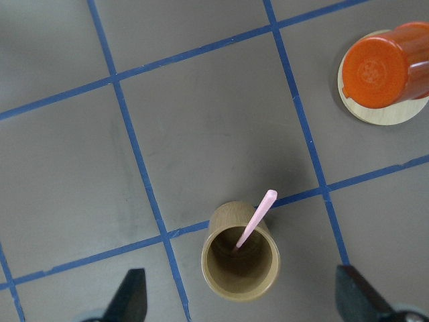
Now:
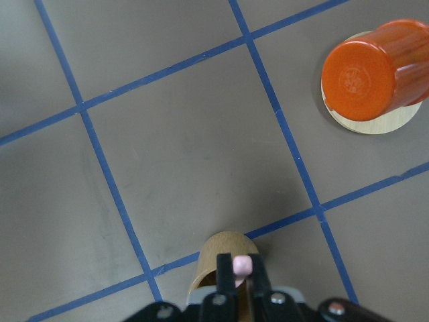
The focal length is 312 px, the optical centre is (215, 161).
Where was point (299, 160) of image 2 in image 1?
[311, 143]
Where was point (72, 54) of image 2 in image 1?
[108, 27]
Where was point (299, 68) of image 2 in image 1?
[319, 58]
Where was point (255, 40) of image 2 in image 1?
[280, 29]
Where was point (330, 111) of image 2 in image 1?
[346, 99]
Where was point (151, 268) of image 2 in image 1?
[167, 231]
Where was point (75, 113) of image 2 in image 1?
[108, 83]
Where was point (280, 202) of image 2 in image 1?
[290, 181]
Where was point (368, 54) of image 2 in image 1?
[387, 48]
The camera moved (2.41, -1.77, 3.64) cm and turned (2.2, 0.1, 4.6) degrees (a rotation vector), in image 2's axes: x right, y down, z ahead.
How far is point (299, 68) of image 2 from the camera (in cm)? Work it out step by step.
Same point in image 1: (319, 58)
Lens distortion: small
With the camera's turn undone = (319, 58) rotated by (-2.2, -0.1, -4.6) degrees = (309, 63)
Disparity in x = 309 - 299 = 10 px
Pixels from centre = 309 - 215 = 94 px
Depth = (focal length * move right - pixels from centre * move ahead) / disparity = (312 * 2.41 - 94 * 3.64) / 10 = (751.92 - 342.16) / 10 = 409.76 / 10 = 41.0 cm
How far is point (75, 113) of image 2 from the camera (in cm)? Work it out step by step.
Same point in image 1: (108, 83)
Lens distortion: small
With the camera's turn undone = (108, 83) rotated by (-2.2, -0.1, -4.6) degrees = (103, 104)
Disparity in x = 103 - 75 = 28 px
Pixels from centre = 103 - 215 = -112 px
Depth = (focal length * move right - pixels from centre * move ahead) / disparity = (312 * 2.41 - (-112) * 3.64) / 28 = (751.92 - (-407.68)) / 28 = 1159.6 / 28 = 41.4 cm
